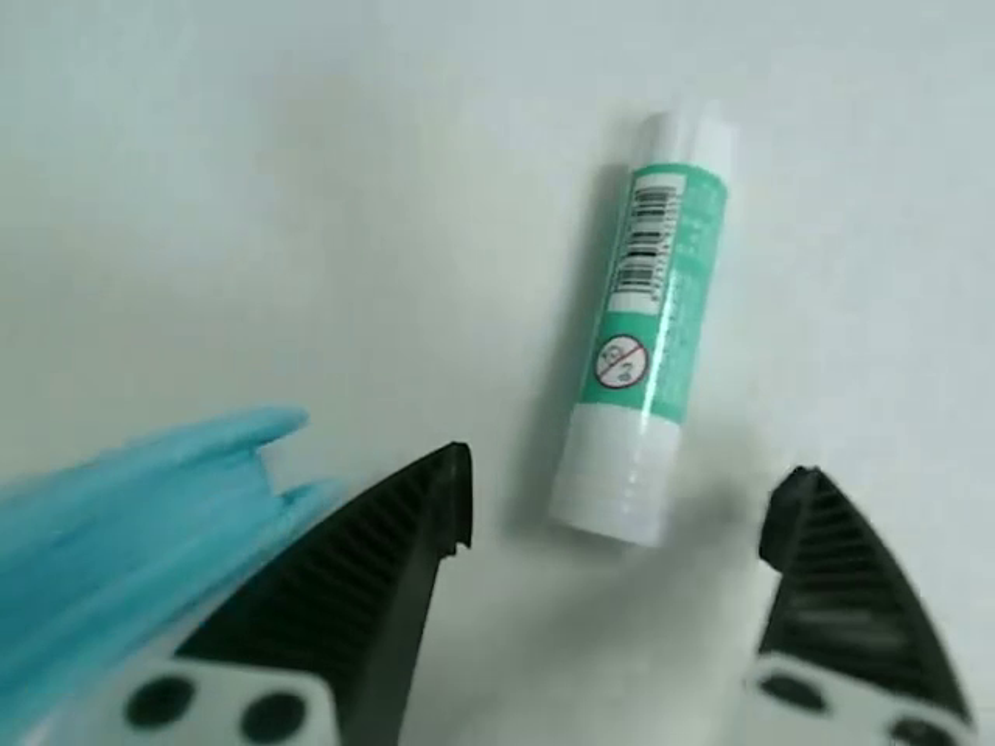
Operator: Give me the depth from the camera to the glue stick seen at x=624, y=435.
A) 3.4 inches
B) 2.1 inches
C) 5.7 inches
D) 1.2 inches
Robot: C
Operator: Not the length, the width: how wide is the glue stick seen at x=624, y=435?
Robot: 0.8 inches.
